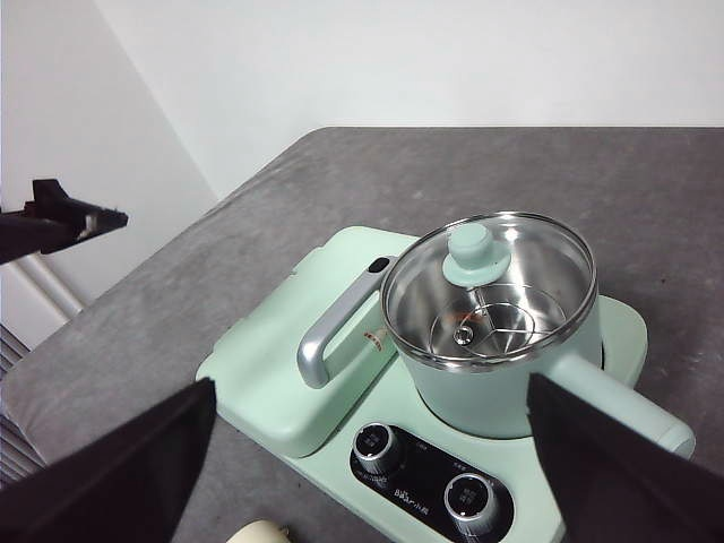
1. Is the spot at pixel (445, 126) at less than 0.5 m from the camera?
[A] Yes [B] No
B
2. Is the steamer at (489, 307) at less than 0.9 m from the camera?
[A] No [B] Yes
B
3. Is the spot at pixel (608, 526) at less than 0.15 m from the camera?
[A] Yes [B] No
A
